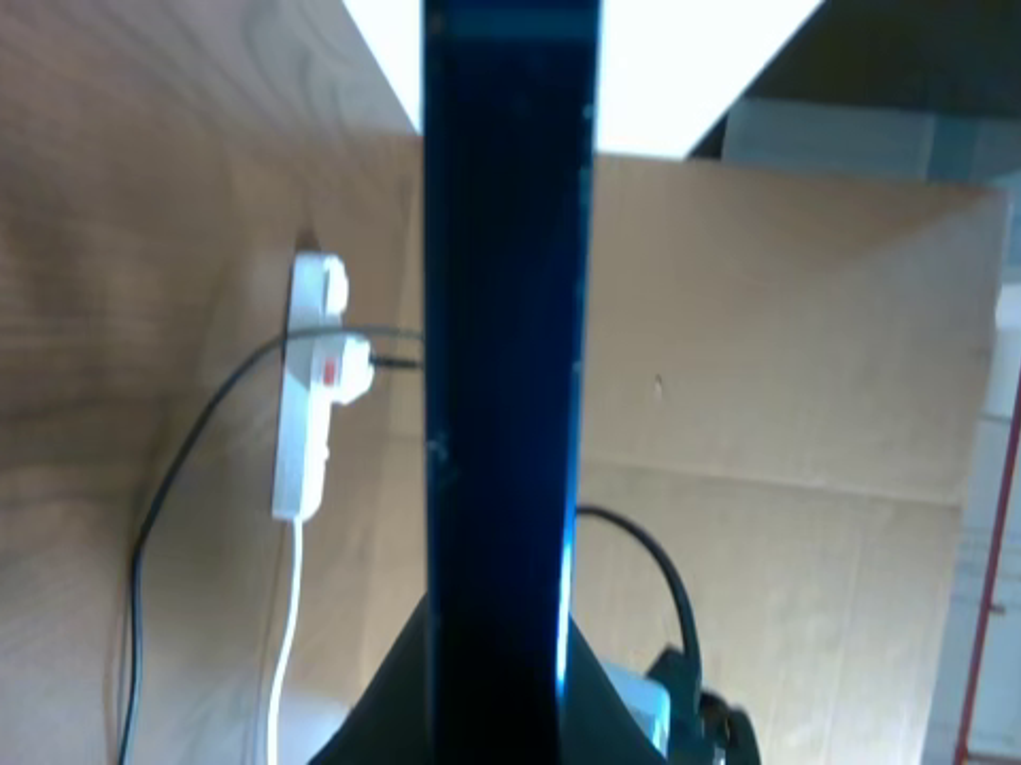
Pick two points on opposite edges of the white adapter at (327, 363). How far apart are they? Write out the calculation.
Physical span ≈ 20.5 cm
Edges: (317, 509), (336, 257)
Span in the image = √((336 - 317)² + (509 - 257)²) = 253 px
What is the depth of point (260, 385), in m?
0.48
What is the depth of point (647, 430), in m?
0.91
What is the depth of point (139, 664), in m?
0.36
